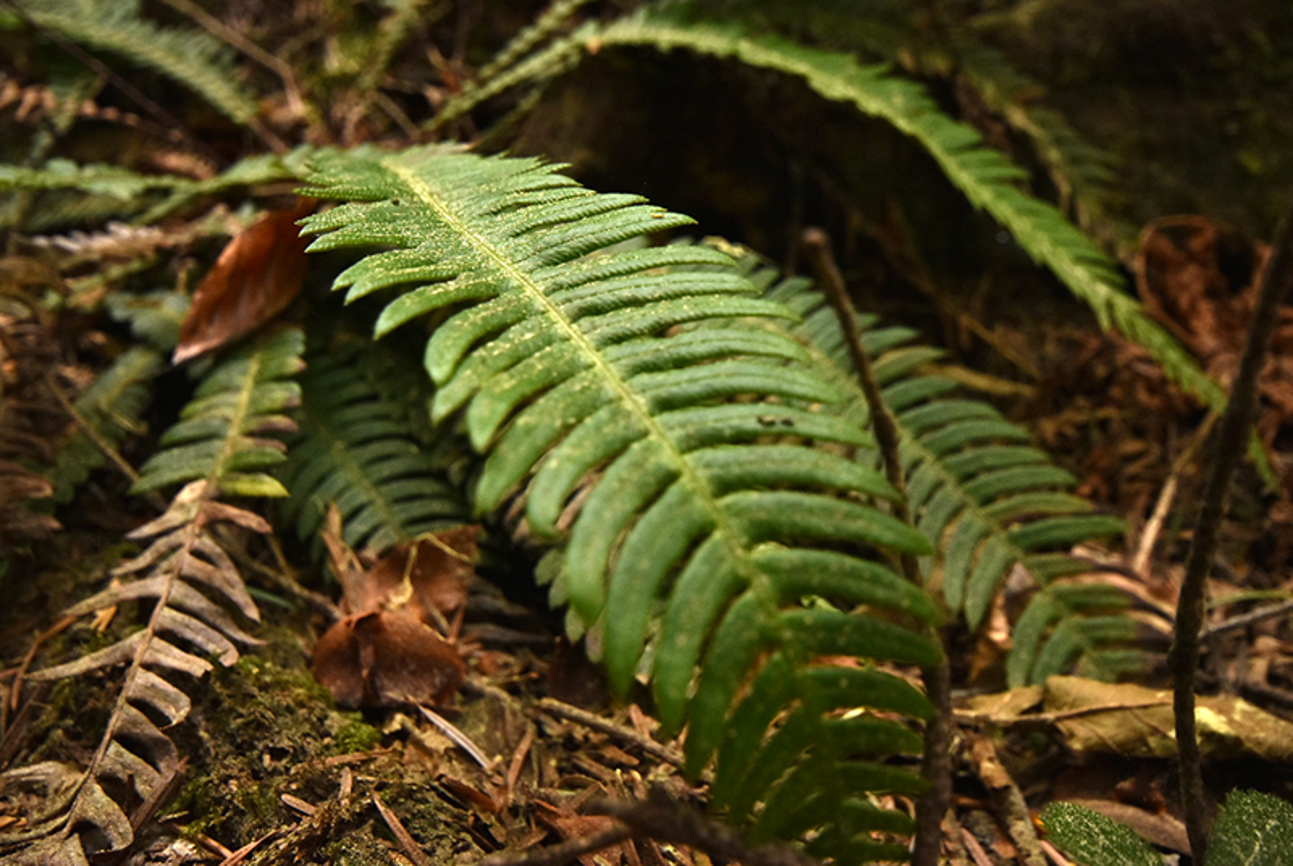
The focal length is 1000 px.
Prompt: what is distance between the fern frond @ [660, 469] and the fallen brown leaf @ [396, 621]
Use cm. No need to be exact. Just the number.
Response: 15

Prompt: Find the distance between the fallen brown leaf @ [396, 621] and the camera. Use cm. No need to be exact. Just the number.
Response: 35

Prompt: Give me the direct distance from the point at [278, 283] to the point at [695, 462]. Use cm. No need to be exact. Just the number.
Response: 27

